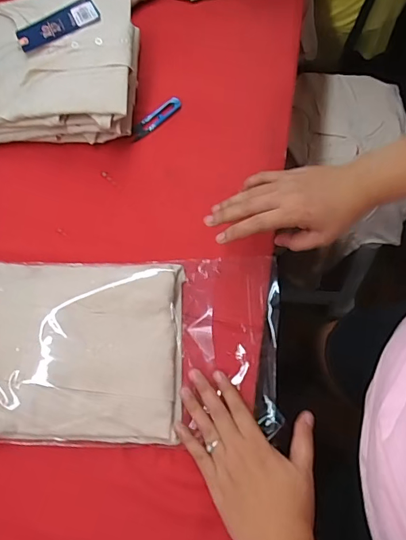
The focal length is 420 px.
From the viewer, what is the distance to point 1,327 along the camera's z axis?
1.585ft

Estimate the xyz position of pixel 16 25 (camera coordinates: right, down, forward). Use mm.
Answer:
(-279, -367, 582)

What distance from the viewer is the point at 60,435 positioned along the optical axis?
0.48 metres

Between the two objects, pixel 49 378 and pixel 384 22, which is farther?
pixel 384 22

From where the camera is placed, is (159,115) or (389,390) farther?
(159,115)

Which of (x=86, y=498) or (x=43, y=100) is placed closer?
(x=86, y=498)

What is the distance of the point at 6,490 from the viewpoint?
470mm

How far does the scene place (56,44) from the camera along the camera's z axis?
0.56 metres

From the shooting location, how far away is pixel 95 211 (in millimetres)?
591

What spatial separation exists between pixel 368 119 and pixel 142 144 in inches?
20.10

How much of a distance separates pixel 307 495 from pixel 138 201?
409mm

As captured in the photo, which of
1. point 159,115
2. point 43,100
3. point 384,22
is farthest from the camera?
point 384,22

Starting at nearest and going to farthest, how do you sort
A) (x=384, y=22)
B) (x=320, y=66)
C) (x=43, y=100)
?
(x=43, y=100) < (x=384, y=22) < (x=320, y=66)

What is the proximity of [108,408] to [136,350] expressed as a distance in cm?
6.9

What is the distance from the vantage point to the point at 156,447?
1.595 ft

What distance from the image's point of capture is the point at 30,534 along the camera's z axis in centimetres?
45.8

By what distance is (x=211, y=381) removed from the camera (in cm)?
51.5

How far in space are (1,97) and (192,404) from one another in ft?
1.62

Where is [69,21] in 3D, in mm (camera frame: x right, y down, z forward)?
(-192, -360, 567)

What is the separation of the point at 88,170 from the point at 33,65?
0.17 m

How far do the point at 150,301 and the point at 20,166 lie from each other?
293 mm

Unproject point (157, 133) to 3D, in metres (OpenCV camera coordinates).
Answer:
(-0.070, -0.208, 0.623)

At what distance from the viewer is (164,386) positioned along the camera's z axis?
49.6cm
